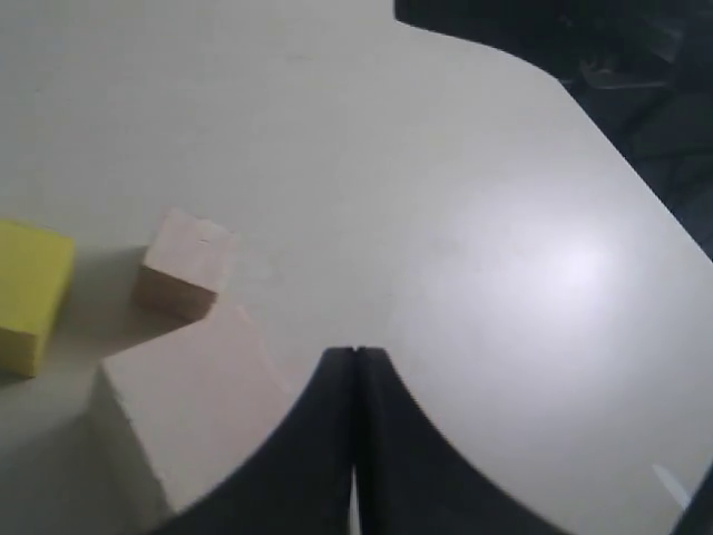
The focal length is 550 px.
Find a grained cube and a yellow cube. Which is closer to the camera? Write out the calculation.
Grained cube: pixel (184, 273), depth ≈ 34.1 cm
Yellow cube: pixel (36, 256), depth ≈ 29.4 cm
Compare the depths: 29.4 < 34.1
Answer: yellow cube
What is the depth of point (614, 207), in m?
0.737
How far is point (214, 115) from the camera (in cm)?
49.8
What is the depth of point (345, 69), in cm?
63.1
